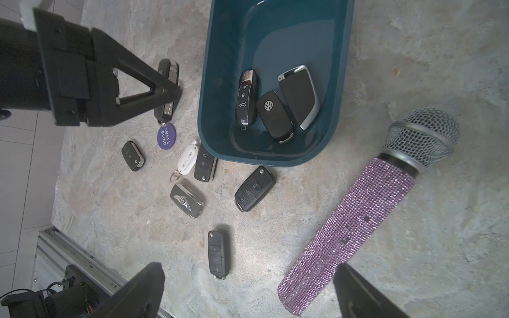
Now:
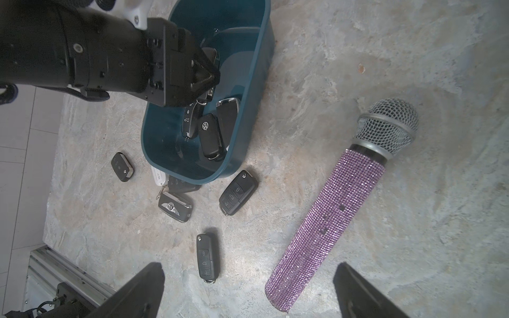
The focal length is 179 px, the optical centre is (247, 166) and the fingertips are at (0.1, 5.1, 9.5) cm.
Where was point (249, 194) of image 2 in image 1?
[265, 195]
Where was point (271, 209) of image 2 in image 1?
[286, 211]
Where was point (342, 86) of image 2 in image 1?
[372, 89]
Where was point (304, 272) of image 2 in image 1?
[321, 279]
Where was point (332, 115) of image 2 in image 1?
[359, 119]
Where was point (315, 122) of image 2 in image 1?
[339, 124]
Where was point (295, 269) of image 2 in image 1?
[311, 275]
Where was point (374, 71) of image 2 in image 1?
[409, 75]
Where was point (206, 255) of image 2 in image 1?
[217, 252]
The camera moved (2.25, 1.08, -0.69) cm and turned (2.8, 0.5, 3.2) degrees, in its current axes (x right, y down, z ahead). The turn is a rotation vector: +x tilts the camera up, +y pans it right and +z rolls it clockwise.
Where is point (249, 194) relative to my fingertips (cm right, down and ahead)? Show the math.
Match in image 1: (265, 195)
Lens distortion: small
Corrected for the turn = (265, 195) rotated by (-2.8, -0.5, -3.2) degrees = (265, 203)
Disparity in x = 265 - 249 = 16 px
Pixels from centre = 265 - 247 = 18 px
Depth = (focal length × move right - pixels from centre × move ahead) / disparity = (179 × 2.25 - 18 × (-0.69)) / 16 = (402.75 - (-12.42)) / 16 = 415.17 / 16 = 25.9 cm
Right of the camera ≈ 0.2 cm
Down from the camera ≈ 3.9 cm
Offset = (right, down, depth) - fingertips = (0.2, 3.9, 25.9) - (0.1, 5.1, 9.5) = (0.1, -1.2, 16.4) cm
Between the fingers? no
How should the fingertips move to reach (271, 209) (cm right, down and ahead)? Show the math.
Match in image 1: (286, 211)
Lens distortion: small
Corrected for the turn = (286, 211) rotated by (-2.8, -0.5, -3.2) degrees = (288, 218)
Disparity in x = 288 - 271 = 17 px
Pixels from centre = 288 - 247 = 41 px
Depth = (focal length × move right - pixels from centre × move ahead) / disparity = (179 × 2.25 - 41 × (-0.69)) / 17 = (402.75 - (-28.29)) / 17 = 431.04 / 17 = 25.4 cm
Right of the camera ≈ 3.3 cm
Down from the camera ≈ 5.8 cm
Offset = (right, down, depth) - fingertips = (3.3, 5.8, 25.4) - (0.1, 5.1, 9.5) = (3.2, 0.7, 15.9) cm
Between the fingers? no
